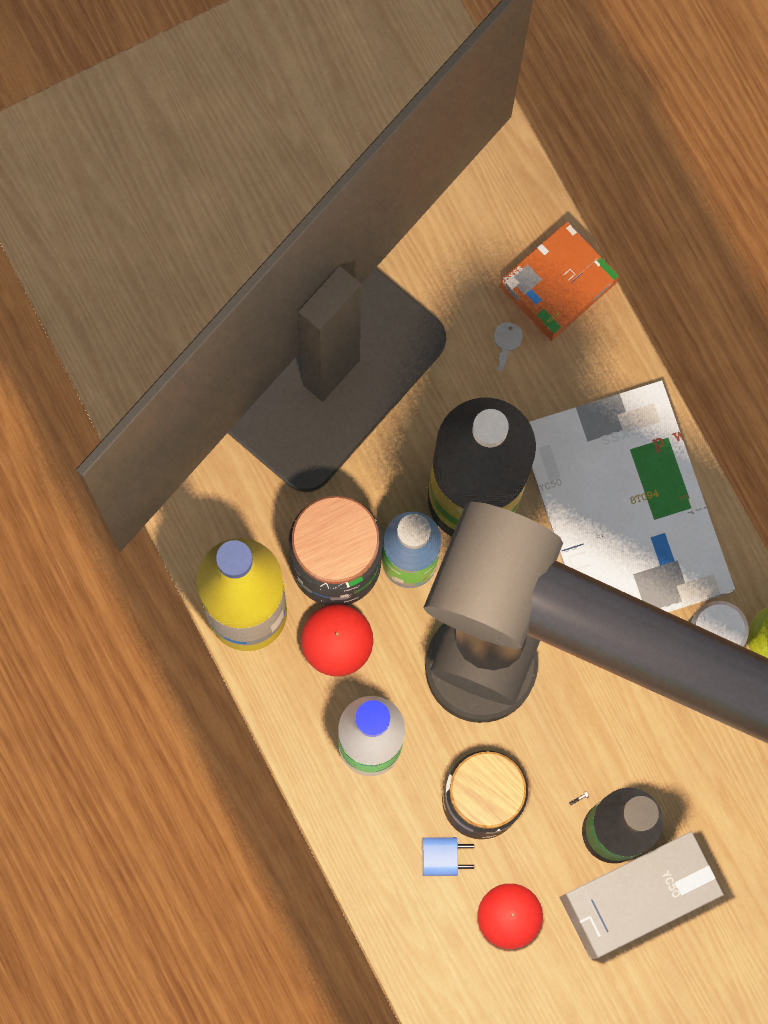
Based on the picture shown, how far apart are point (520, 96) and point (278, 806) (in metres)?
0.951

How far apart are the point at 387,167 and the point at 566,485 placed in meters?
0.467

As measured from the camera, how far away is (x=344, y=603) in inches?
96.03

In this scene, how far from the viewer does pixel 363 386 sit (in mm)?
2489

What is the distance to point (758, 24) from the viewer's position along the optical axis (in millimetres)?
3290

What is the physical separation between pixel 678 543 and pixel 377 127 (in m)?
0.512

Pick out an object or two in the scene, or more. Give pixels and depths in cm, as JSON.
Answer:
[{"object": "key", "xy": [507, 340], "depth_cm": 250.7}, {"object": "jar", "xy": [335, 550], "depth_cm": 233.5}]

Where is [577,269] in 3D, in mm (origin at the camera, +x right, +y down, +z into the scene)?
(188, -236, 2496)

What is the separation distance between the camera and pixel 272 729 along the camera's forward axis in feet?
7.987

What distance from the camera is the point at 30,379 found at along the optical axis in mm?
3187

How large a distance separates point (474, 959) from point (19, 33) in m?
1.460

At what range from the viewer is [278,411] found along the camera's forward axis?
248.3 centimetres

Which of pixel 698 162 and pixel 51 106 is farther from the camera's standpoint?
pixel 698 162

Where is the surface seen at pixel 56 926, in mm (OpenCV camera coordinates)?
(-391, 495, 3061)

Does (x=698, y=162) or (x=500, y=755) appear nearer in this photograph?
(x=500, y=755)

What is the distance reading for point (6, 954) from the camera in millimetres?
3053

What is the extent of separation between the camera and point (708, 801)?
242.8 cm

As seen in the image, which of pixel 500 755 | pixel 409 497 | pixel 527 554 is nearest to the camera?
pixel 527 554
